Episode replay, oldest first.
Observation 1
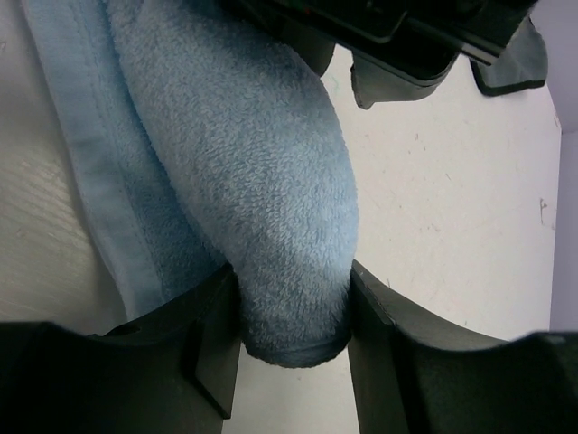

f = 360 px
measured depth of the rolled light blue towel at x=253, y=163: 111 mm
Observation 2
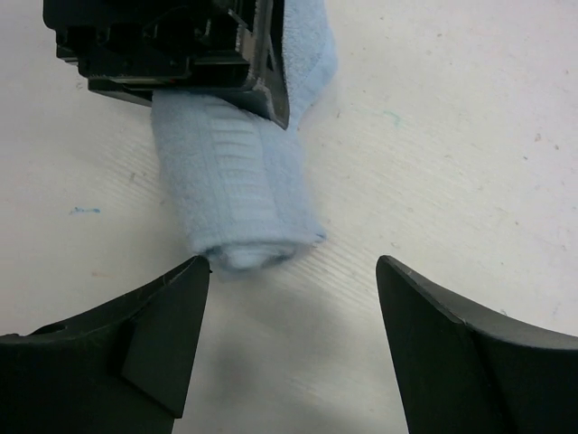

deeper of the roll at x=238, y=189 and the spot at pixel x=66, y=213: the spot at pixel x=66, y=213
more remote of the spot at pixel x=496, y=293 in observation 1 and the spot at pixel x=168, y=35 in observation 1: the spot at pixel x=496, y=293 in observation 1
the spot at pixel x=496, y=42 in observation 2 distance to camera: 262 mm
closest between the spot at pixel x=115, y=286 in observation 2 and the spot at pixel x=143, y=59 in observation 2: the spot at pixel x=143, y=59 in observation 2
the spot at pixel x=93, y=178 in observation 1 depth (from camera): 126 mm
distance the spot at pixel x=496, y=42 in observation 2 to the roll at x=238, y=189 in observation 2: 244 mm
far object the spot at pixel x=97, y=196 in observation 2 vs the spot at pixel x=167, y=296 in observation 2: the spot at pixel x=97, y=196 in observation 2
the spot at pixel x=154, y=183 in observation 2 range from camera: 206 mm
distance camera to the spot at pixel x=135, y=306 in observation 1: 129 mm
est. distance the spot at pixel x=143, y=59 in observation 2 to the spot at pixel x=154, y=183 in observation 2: 100 mm
